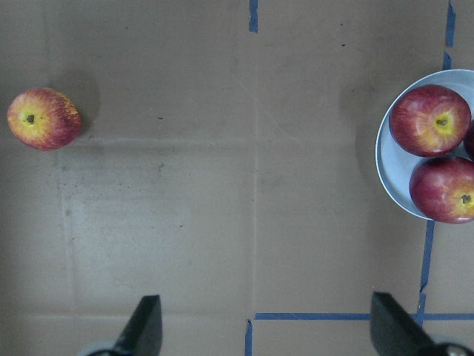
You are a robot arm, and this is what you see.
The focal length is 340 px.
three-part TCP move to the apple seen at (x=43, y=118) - 8.7 inches to the left; 4.0 inches up; 8.5 inches forward
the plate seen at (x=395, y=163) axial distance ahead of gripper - 10.7 inches
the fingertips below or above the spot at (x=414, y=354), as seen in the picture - above
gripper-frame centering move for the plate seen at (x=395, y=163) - 7.2 inches to the right; 2.0 inches up
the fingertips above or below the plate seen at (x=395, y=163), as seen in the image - below
